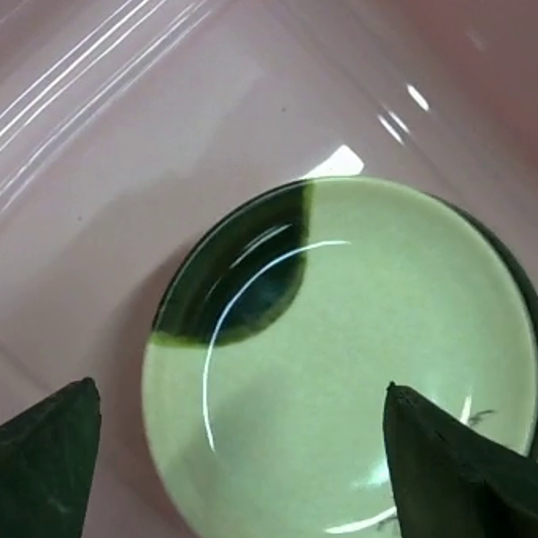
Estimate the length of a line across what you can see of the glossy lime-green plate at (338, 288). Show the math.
Actual span ≈ 15.3 cm
Opposite edges: (189, 521), (484, 232)
Span in pixels = sqrt((484 - 189)^2 + (521 - 232)^2) = 413 px
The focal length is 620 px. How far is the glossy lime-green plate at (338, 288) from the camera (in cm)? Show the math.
Depth = focal length * actual span / span in pixels = 620 * 15.3 / 413 = 23.0 cm
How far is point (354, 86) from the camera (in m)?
0.288
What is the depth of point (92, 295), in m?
0.261
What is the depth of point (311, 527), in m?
0.221
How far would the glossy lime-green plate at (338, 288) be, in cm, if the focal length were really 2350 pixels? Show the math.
Depth = focal length * actual span / span in pixels = 2350 * 15.3 / 413 = 87.1 cm
